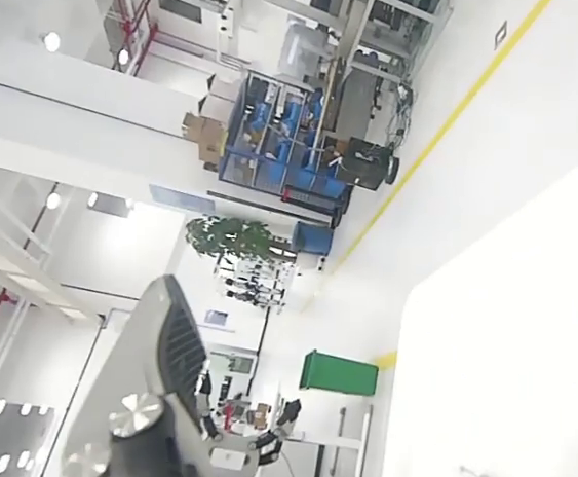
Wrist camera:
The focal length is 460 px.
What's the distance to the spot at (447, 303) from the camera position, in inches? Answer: About 25.4 in
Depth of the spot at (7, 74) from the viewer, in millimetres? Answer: About 5630 mm
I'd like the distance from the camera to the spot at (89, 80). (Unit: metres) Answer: About 5.710 m
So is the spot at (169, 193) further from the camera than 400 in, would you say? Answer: Nope
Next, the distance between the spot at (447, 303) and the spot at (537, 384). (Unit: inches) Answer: About 10.5 in
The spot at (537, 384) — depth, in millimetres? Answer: About 379 mm
